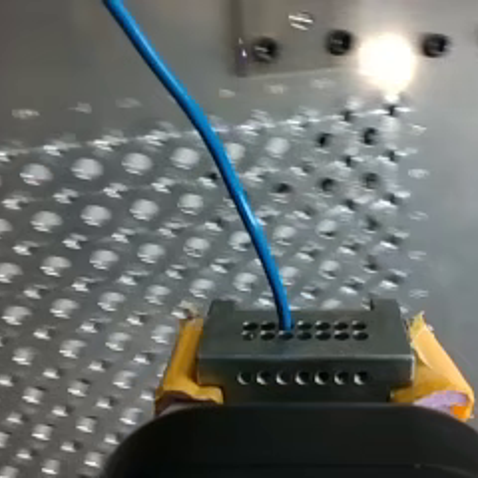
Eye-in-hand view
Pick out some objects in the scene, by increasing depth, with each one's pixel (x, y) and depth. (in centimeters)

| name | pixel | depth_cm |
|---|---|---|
| black bolt | [263, 50] | 24.1 |
| black bolt | [339, 42] | 24.6 |
| black bolt | [433, 44] | 25.4 |

